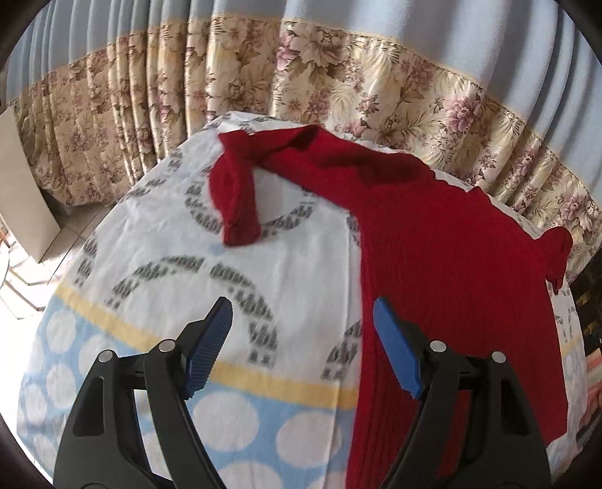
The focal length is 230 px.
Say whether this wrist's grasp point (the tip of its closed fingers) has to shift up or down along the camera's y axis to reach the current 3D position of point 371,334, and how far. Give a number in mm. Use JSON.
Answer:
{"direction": "down", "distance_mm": 43}

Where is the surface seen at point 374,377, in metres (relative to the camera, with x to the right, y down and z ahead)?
(0.056, 0.103, 0.148)

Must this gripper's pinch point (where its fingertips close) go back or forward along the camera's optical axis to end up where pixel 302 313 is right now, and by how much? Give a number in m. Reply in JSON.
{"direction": "forward", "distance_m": 0.062}

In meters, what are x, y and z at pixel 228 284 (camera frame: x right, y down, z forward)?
(-0.065, 0.039, 0.197)

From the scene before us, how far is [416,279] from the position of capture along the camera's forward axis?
22.3 cm

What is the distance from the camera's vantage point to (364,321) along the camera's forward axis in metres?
0.194

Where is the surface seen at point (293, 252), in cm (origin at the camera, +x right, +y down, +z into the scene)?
(-0.8, 1.2, 23.4)

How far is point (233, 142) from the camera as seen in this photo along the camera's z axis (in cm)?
27.6

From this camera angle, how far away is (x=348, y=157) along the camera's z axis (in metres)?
0.308

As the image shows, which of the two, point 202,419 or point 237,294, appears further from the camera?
point 237,294

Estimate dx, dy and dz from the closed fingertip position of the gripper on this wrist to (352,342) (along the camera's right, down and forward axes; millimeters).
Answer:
(44, 52, 50)

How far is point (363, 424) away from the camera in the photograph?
0.124m

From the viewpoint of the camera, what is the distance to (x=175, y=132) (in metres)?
0.634

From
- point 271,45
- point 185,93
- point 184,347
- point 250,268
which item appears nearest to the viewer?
point 184,347

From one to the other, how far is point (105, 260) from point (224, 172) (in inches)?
6.80

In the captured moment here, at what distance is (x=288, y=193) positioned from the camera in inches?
11.58

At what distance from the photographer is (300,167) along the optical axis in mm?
307

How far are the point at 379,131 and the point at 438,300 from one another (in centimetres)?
48.5

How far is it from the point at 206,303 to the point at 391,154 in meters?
0.308

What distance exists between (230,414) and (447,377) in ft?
0.477

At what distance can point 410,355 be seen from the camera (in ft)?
0.230

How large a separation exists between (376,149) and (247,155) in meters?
0.292

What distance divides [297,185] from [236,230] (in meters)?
0.124

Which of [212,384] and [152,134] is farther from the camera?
[152,134]

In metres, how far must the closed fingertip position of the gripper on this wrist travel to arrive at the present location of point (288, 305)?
0.069

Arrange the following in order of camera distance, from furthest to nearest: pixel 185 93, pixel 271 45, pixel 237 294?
pixel 185 93
pixel 271 45
pixel 237 294

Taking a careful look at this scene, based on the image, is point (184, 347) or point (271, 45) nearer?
point (184, 347)
